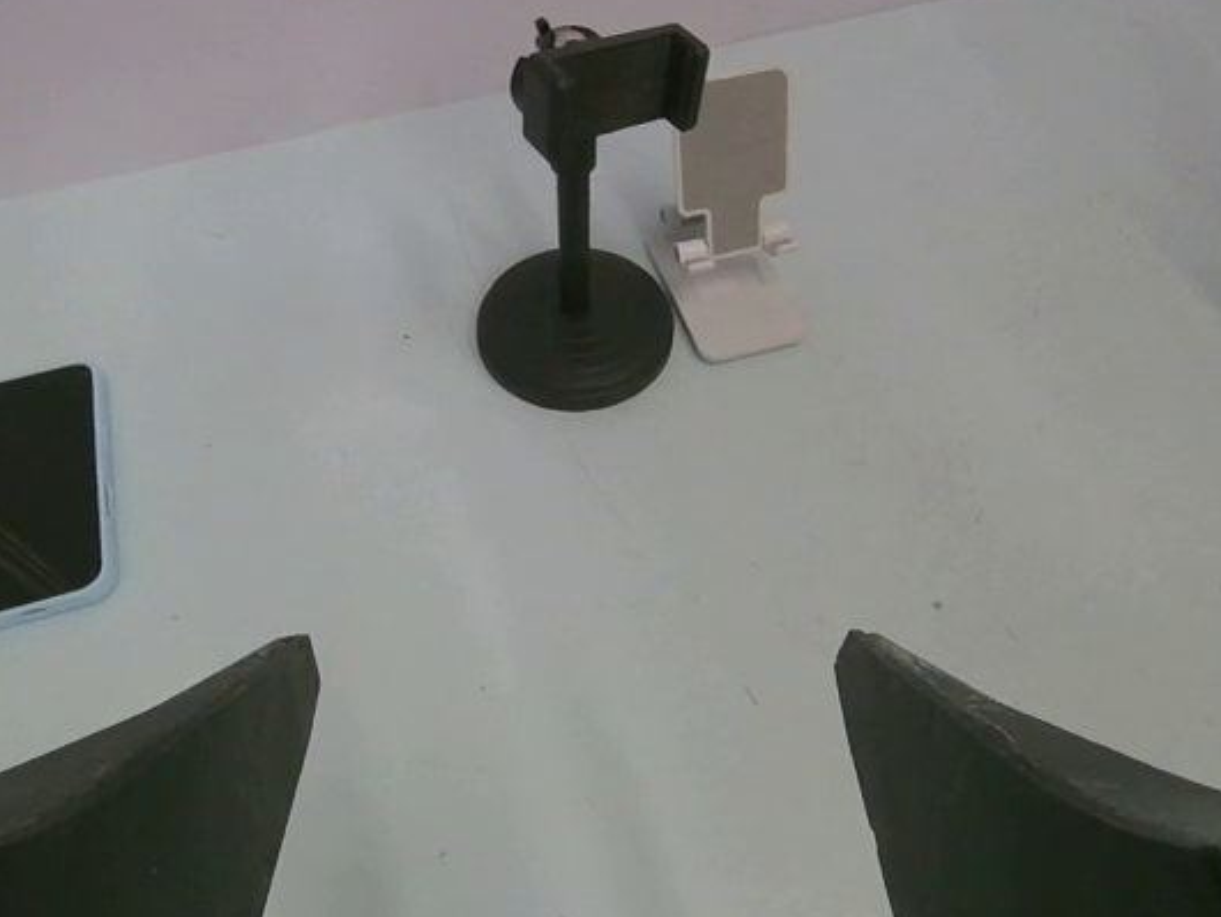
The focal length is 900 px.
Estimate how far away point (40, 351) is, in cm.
51.0
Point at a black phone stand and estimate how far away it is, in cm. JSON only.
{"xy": [572, 323], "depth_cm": 49.7}
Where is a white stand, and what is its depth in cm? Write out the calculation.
Pixel: (710, 249)
Edge pixels: (711, 81), (732, 357)
Size in the image = sqrt((732 - 711)^2 + (357 - 81)^2) = 277 px
Real size: about 14.2 cm
Depth = focal length * real size / size in the image = 900 * 14.2 / 277 = 46.1 cm
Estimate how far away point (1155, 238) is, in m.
0.561
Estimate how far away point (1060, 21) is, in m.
0.676
